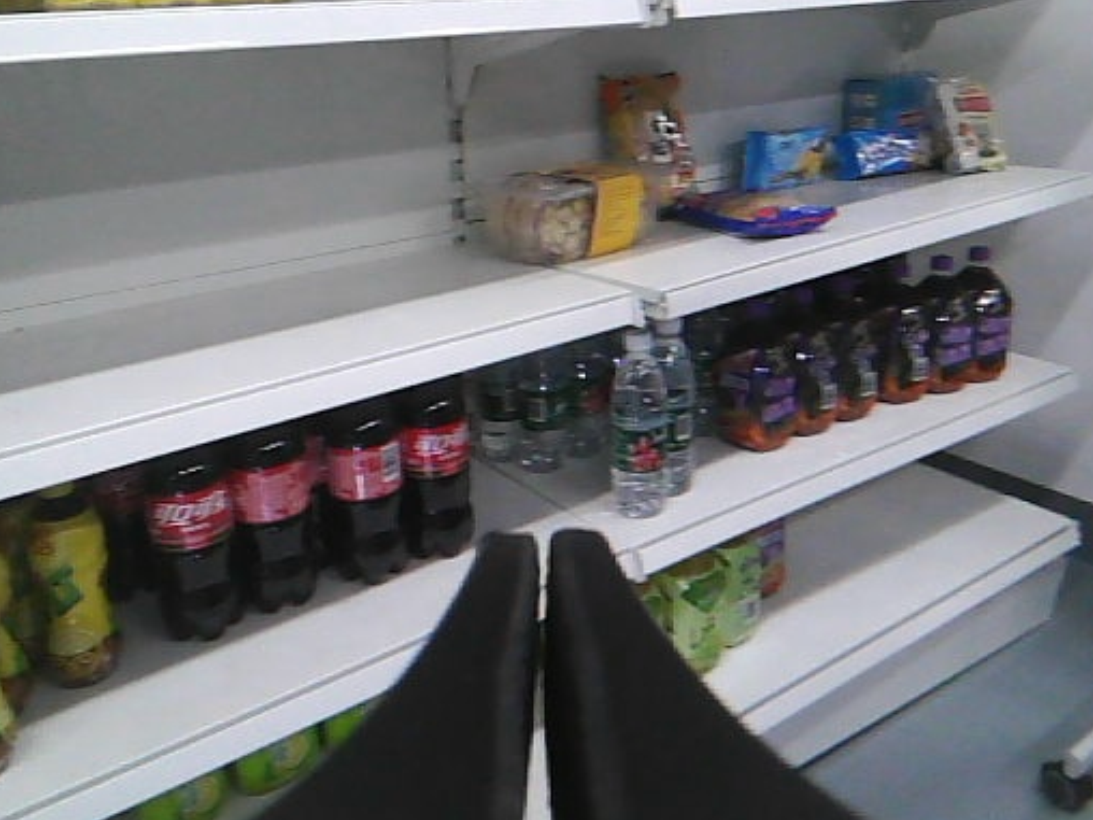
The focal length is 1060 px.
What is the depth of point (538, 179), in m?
1.212
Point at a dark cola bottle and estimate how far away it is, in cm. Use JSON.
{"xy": [270, 468], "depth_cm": 104.2}
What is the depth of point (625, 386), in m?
1.206
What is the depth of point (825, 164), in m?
1.653
